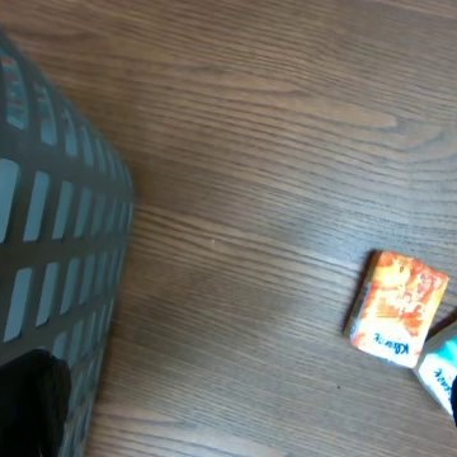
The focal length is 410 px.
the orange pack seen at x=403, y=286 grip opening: 0.055 metres.
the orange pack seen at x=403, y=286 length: 0.077 metres.
